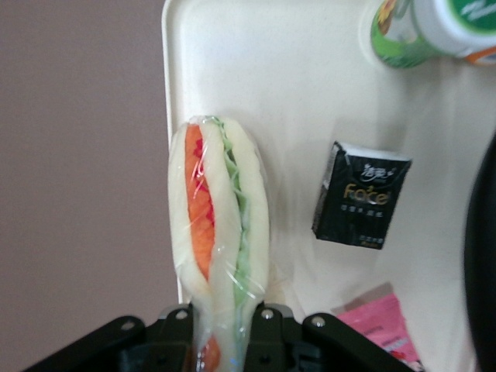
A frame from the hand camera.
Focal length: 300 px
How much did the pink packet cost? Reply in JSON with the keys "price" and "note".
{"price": null, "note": "The photo can't show what the pink packet cost."}

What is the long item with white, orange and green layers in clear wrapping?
A wrapped sandwich.

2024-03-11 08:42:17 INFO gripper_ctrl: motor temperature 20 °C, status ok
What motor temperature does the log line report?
20 °C

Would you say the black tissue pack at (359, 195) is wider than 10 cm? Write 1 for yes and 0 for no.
0

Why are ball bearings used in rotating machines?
They reduce friction between moving parts so that shafts can turn smoothly.

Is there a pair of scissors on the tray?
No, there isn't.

